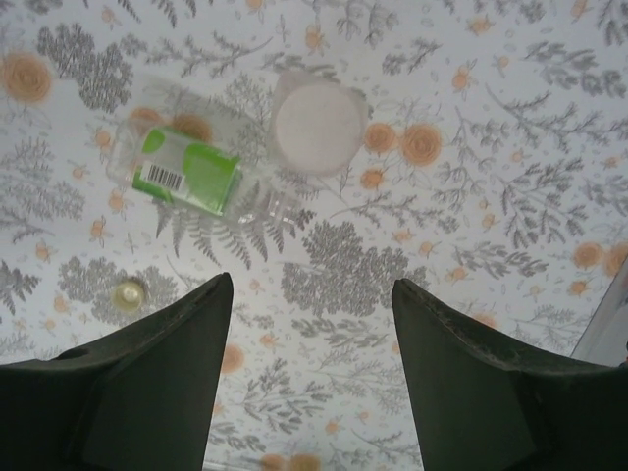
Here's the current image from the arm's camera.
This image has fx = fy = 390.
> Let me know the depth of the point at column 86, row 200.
Roughly 14.5 inches
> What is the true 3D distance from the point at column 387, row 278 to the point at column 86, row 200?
Roughly 12.1 inches
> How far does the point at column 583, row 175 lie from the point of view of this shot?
Roughly 15.0 inches
